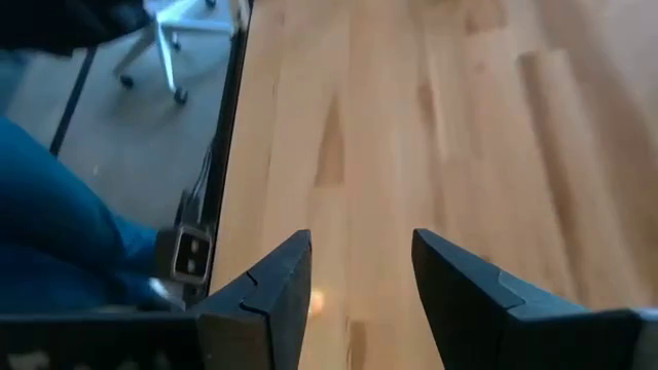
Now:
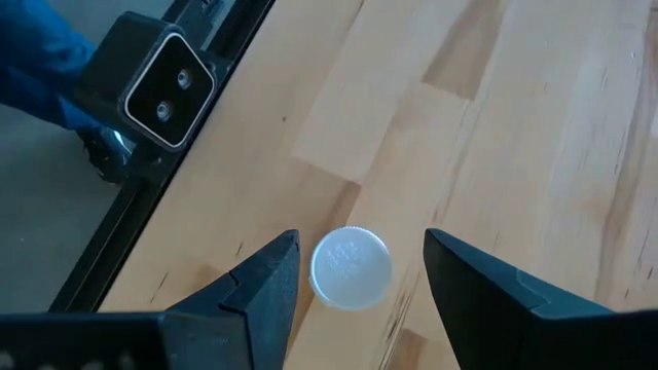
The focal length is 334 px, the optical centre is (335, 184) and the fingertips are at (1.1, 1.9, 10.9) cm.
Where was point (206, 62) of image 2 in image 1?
[202, 229]
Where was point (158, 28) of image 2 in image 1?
[176, 228]
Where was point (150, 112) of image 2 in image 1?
[185, 267]
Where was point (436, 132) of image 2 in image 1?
[331, 210]
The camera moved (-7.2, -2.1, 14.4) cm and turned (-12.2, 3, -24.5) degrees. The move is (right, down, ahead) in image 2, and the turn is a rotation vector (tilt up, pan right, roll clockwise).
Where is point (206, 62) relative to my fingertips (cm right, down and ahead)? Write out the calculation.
Same point in image 1: (202, 229)
Lens distortion: small
Without the rotation = (202, 229) rotated by (12.2, -3, 24.5) degrees = (188, 95)
Parallax in y = 95 - 62 = 33 px
Pixels from centre = 95 - 184 = -89 px
Depth = (focal length * move down - pixels from centre * move ahead) / parallax = (334 * (-2.1) - (-89) * 14.4) / 33 = (-701.4 - (-1281.6)) / 33 = 580.2 / 33 = 17.6 cm
Right of the camera = (x - centre x) * depth / focal length = (206 - 335) * 17.6 / 334 = -6.8 cm
Down from the camera = (y - centre y) * depth / focal length = (62 - 184) * 17.6 / 334 = -6.4 cm
From the fingertips = (right, down, depth) - fingertips = (-6.8, -6.4, 17.6) - (1.1, 1.9, 10.9) = (-7.9, -8.3, 6.7) cm
If I closed now, would that point be between the fingertips? no
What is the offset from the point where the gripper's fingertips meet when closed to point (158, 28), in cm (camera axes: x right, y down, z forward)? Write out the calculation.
Same point in image 1: (176, 228)
Lens distortion: small
Without the rotation = (176, 228) rotated by (12.2, -3, 24.5) degrees = (163, 82)
Parallax in y = 82 - 28 = 54 px
Pixels from centre = 82 - 184 = -102 px
Depth = (focal length * move down - pixels from centre * move ahead) / parallax = (334 * (-2.1) - (-102) * 14.4) / 54 = (-701.4 - (-1468.8)) / 54 = 767.4 / 54 = 14.2 cm
Right of the camera ~ -7.6 cm
Down from the camera ~ -6.8 cm
From the fingertips = (right, down, depth) - fingertips = (-7.6, -6.8, 14.2) - (1.1, 1.9, 10.9) = (-8.7, -8.7, 3.3) cm
If I closed now, would that point be between the fingertips? no
